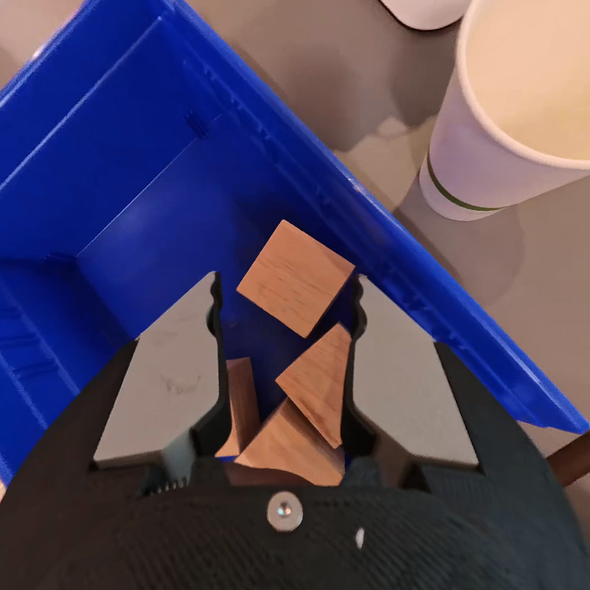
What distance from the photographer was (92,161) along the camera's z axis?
20.1 centimetres

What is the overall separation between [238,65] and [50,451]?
5.96 inches

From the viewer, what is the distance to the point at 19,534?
4.8cm

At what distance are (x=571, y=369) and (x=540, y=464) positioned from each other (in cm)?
19.1

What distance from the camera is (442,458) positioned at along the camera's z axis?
0.061 metres

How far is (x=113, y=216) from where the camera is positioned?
247 millimetres

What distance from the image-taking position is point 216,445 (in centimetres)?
7.3

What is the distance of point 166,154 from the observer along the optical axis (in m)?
0.236

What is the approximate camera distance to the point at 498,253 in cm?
21.0

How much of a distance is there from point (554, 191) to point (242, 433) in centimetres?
25.7

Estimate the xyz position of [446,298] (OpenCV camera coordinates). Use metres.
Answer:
(0.060, 0.001, 0.122)

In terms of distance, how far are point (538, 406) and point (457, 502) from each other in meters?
0.096

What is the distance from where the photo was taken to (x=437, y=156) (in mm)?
167

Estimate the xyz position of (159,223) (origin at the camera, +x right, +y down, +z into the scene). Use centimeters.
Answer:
(-11.1, -5.8, 24.3)

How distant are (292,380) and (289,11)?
0.278 meters

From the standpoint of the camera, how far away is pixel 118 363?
0.081 metres

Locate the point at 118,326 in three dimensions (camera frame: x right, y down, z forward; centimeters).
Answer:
(-14.6, 2.6, 24.3)

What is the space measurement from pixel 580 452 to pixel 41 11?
551mm
